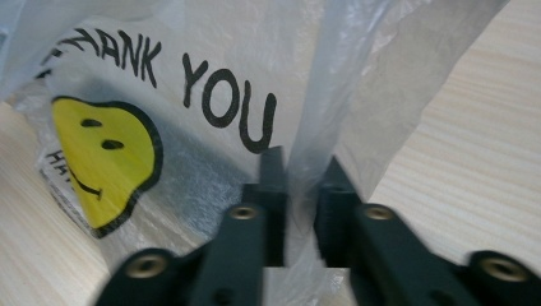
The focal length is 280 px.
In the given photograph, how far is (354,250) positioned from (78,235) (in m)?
0.238

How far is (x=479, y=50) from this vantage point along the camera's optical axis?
0.260 metres

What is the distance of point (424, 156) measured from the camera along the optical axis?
0.215m

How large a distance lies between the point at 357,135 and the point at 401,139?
0.042 meters

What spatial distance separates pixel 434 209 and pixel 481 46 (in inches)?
7.07

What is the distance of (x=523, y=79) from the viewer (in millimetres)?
236

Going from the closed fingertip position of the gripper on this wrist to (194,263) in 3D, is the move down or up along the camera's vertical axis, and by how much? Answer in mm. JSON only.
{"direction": "down", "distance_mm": 18}

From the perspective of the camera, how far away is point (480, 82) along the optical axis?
24.2 cm

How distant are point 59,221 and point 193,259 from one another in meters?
0.240

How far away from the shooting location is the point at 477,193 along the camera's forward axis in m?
0.194

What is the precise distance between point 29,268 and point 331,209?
25.9 centimetres

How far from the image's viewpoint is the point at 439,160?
211mm

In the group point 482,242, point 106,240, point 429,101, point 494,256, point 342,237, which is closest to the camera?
point 494,256

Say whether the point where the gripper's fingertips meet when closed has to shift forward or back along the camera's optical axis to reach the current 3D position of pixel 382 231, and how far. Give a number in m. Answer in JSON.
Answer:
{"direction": "back", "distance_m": 0.049}

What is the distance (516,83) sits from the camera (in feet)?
0.770

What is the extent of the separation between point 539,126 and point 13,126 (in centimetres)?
50.0

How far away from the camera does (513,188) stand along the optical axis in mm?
192

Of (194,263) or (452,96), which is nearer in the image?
(194,263)

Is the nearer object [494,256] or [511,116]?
[494,256]

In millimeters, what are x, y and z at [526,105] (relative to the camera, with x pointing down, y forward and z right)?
(-39, 223, 208)

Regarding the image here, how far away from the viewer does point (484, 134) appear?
0.216 meters

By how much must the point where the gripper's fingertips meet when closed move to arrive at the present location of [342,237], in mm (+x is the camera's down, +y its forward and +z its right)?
(18, -34, 12)

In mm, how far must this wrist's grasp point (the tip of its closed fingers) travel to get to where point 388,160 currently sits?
135

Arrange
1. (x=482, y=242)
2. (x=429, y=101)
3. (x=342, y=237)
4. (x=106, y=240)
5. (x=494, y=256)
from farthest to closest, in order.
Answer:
(x=429, y=101) > (x=106, y=240) > (x=482, y=242) > (x=342, y=237) > (x=494, y=256)

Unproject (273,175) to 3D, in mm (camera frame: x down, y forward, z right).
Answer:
(7, 88, 1)

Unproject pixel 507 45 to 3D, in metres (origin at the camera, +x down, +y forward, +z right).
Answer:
(-0.101, 0.258, 0.222)

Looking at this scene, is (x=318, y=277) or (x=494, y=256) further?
(x=318, y=277)
